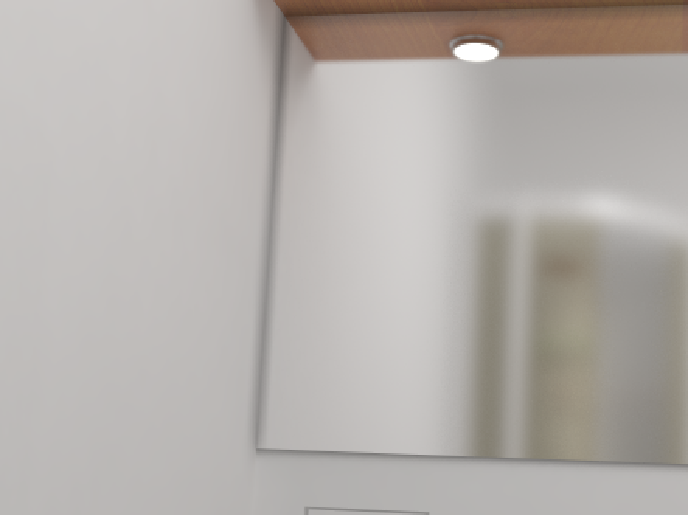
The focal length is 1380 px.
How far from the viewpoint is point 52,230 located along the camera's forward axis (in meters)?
1.78

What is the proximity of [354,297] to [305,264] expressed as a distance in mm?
122

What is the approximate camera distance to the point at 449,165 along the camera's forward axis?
8.84 feet

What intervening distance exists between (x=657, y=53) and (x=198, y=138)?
0.93 metres

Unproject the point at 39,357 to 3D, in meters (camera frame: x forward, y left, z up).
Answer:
(1.74, 0.38, -0.13)

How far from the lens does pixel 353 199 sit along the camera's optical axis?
2725 millimetres

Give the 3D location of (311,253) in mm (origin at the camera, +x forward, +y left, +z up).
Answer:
(2718, 64, 7)

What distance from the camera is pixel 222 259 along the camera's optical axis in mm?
2456

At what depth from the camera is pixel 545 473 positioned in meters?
2.53

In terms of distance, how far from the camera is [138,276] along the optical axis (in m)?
2.07

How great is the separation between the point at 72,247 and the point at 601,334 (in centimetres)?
112

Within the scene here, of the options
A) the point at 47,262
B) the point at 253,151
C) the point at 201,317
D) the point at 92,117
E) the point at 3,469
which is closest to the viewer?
the point at 3,469

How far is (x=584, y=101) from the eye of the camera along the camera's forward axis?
2662 mm

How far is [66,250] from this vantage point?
5.97 ft

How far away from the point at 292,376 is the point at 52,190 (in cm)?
99

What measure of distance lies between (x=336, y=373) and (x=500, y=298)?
348 millimetres

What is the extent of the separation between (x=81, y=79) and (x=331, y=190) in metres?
0.93

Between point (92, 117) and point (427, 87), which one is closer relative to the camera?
point (92, 117)

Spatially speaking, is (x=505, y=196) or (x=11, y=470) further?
(x=505, y=196)

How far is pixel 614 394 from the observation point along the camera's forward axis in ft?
8.28

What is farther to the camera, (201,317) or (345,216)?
(345,216)

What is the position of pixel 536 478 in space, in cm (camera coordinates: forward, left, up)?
(253, -36, -41)

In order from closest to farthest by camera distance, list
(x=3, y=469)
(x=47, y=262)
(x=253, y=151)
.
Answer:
1. (x=3, y=469)
2. (x=47, y=262)
3. (x=253, y=151)
